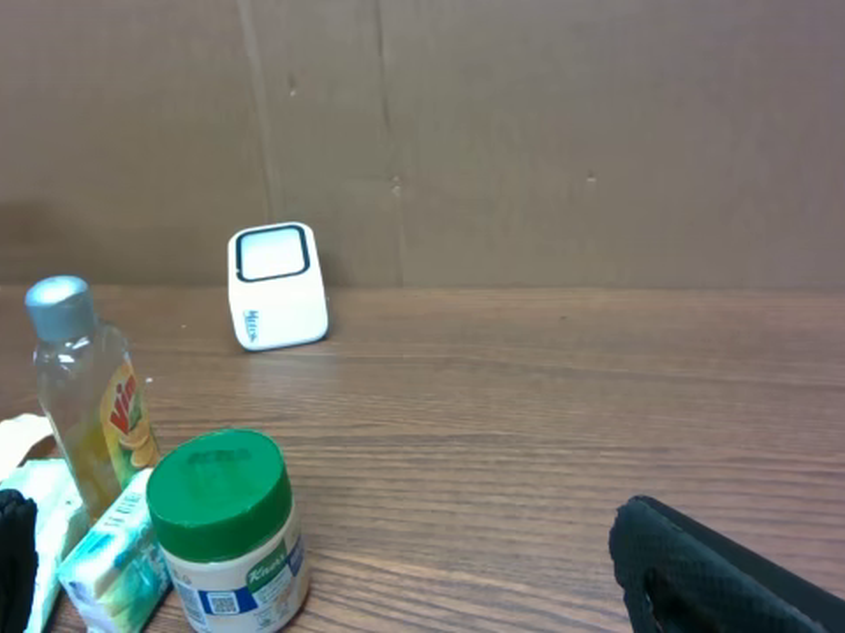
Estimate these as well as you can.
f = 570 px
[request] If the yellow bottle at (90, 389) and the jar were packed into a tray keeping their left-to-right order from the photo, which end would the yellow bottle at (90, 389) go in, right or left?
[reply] left
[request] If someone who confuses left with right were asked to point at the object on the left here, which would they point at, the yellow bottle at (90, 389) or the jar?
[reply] the jar
